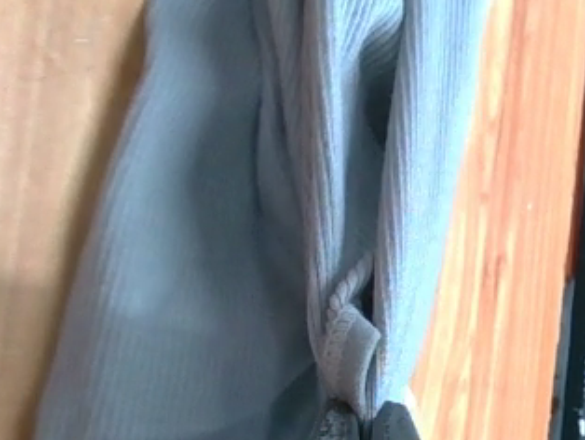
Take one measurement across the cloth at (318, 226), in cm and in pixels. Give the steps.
True size ≈ 6.4 cm
Edge pixels: (109, 171), (441, 259)
Size in the image = sqrt((441 - 109)^2 + (259 - 171)^2) = 343 px
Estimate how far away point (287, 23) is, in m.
0.16
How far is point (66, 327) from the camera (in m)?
0.14
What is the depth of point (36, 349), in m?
0.14
